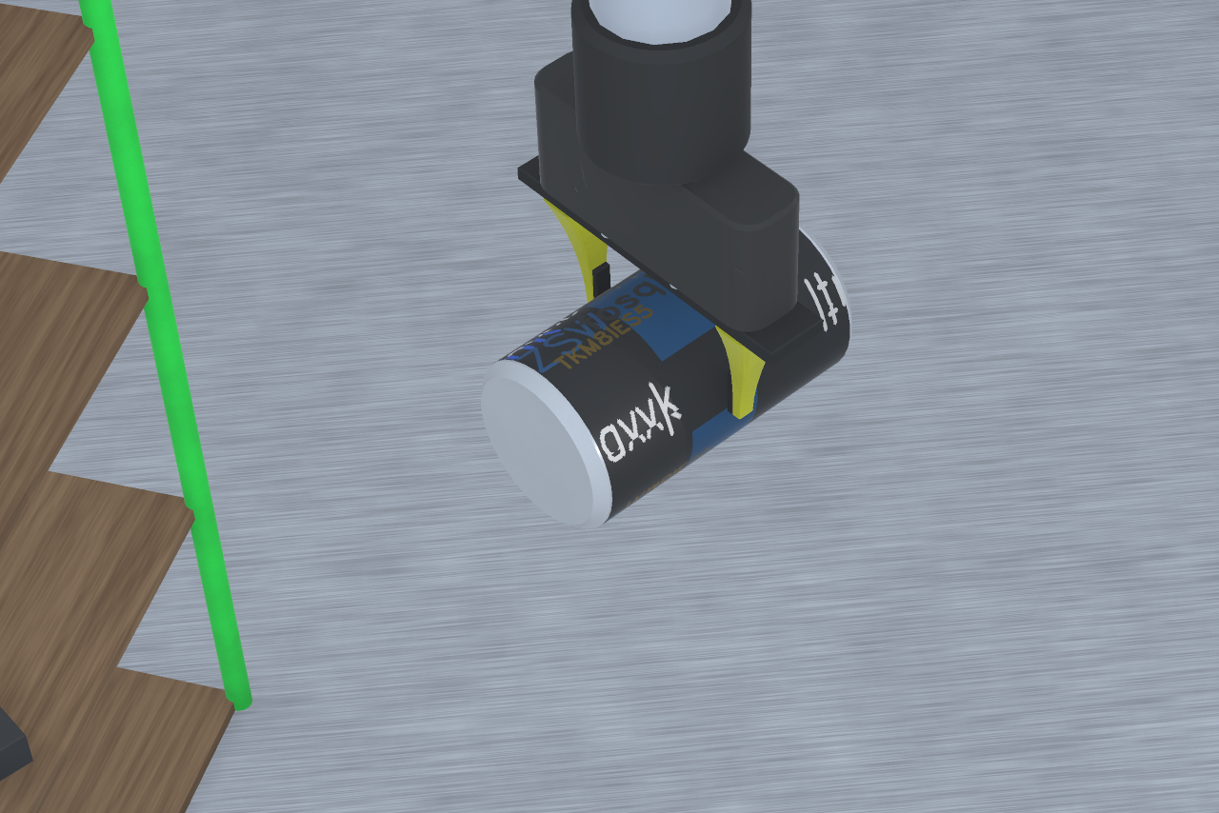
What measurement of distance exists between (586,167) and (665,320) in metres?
0.062

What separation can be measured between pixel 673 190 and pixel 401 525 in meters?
1.234

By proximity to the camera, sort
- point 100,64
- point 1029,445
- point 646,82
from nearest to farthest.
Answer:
point 646,82 < point 100,64 < point 1029,445

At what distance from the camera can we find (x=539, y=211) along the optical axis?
2.394m

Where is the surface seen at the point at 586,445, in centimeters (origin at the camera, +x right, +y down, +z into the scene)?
(-0.8, 1.3, 98.4)

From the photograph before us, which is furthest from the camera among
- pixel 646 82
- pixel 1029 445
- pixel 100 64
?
pixel 1029 445

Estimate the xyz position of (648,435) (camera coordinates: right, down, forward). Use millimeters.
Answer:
(13, 10, 995)

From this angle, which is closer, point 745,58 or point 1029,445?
point 745,58

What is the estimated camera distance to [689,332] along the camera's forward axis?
3.300ft

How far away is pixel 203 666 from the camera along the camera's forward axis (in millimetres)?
2072

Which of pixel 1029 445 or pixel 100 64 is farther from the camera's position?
pixel 1029 445

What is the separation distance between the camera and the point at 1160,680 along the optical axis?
2.027 meters

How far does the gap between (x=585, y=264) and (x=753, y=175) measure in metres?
0.108

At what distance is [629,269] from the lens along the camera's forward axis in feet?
7.678

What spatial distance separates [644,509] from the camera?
7.082ft

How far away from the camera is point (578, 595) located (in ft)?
6.901

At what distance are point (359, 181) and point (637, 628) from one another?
0.536 m

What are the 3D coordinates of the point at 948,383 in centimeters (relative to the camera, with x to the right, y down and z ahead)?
(25.4, -1.8, 223.6)

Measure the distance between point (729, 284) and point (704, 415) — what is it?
0.239 feet

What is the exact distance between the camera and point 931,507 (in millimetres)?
2148

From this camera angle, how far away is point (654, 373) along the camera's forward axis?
0.997 meters

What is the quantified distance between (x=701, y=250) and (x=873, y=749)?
3.577ft

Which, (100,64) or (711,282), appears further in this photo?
(100,64)
